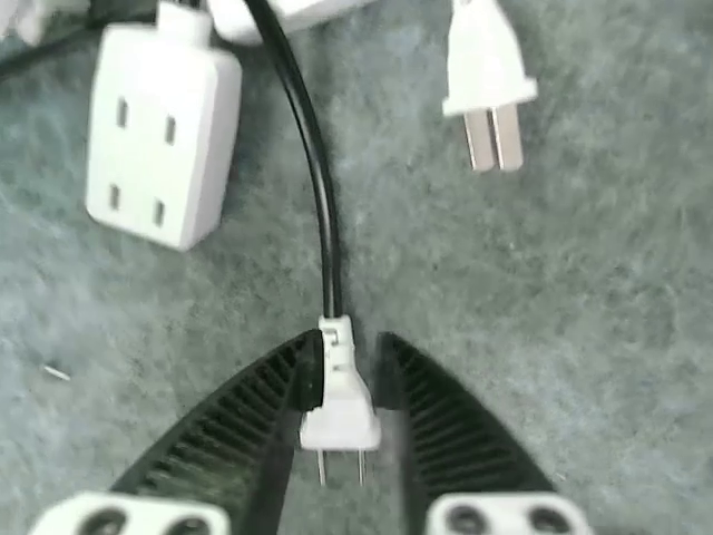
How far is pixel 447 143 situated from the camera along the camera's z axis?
0.142 meters

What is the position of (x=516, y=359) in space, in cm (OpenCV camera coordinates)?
(4.5, 2.8, 15.3)

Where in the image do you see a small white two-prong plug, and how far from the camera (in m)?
[340,412], 0.141 m

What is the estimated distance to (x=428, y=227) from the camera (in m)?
0.147

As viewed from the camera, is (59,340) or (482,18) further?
(59,340)

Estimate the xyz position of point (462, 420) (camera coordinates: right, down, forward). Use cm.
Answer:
(1.9, 3.0, 9.9)

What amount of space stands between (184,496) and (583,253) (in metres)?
0.118

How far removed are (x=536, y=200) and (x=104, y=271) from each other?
5.26 inches

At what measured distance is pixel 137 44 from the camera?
0.118 meters

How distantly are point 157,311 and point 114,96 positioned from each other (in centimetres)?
6.8

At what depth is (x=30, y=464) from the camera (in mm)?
178

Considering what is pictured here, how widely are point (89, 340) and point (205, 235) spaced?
55mm

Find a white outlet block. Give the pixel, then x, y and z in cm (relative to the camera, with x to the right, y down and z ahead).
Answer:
[162,133], at (-5.0, -3.3, 12.2)

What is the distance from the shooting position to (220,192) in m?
0.140

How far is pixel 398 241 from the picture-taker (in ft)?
0.488

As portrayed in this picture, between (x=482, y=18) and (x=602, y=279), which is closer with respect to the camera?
(x=482, y=18)

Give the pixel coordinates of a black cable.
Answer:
[311, 166]

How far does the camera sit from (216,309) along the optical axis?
15.9 cm

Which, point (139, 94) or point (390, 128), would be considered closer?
point (139, 94)

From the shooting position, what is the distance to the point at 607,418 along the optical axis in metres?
0.154
